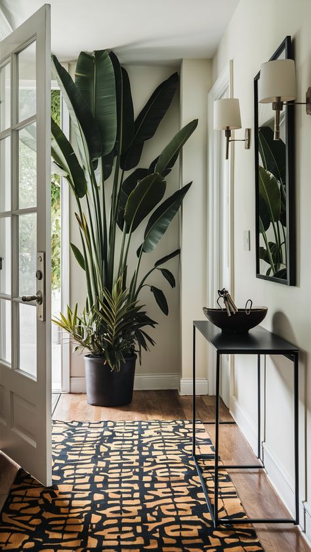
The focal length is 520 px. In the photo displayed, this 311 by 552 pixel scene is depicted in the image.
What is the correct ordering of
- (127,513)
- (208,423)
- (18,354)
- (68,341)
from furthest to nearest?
(68,341) → (208,423) → (18,354) → (127,513)

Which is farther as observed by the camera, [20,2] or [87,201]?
[87,201]

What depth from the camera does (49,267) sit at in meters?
2.43

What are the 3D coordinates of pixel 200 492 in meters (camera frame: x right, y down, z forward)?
(0.21, 1.03, 2.48)

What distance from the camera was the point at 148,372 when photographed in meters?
4.44

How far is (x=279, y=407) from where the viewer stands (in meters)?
2.49

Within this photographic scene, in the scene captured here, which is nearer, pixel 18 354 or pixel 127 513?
pixel 127 513

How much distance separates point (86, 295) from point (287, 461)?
7.83 feet

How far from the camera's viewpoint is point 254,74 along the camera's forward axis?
114 inches

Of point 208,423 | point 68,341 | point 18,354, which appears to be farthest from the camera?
point 68,341

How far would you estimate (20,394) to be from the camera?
265cm

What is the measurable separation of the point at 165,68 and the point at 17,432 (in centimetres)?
312

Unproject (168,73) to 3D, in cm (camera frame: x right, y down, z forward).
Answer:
(11, -169, 432)

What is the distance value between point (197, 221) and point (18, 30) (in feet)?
6.72

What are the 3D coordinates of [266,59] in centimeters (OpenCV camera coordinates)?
(57, -111, 266)

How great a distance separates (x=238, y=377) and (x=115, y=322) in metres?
0.97

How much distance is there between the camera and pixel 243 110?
316 cm

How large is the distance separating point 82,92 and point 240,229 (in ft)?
5.16

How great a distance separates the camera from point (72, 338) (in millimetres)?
4266

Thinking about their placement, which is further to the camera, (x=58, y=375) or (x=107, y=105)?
(x=58, y=375)

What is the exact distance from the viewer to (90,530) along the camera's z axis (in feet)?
6.98

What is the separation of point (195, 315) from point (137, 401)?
32.3 inches

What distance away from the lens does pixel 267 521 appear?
7.14ft
